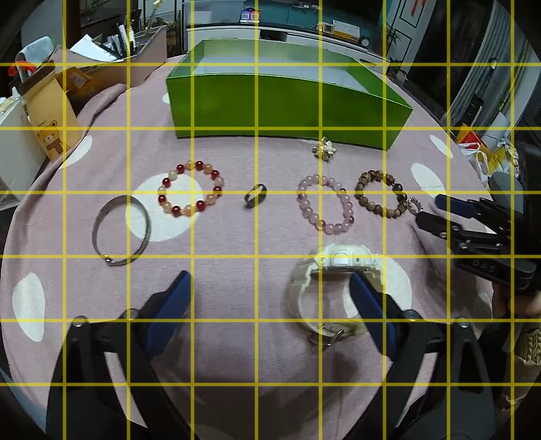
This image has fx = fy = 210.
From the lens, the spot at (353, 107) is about 0.187 meters away.
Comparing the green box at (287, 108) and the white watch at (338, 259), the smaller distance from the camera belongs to the white watch.
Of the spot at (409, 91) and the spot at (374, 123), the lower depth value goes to the spot at (374, 123).
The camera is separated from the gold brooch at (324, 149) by 0.203 meters.
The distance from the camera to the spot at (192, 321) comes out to 0.114 meters.
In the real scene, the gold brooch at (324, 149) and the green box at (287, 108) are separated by 0.056 meters, point to point.
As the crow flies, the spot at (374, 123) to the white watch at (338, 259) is 0.183 meters.
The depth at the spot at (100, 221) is 0.138 meters.
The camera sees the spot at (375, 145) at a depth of 0.237 meters.
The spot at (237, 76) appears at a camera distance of 0.152 meters.
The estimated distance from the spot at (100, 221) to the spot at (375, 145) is 0.320 meters.
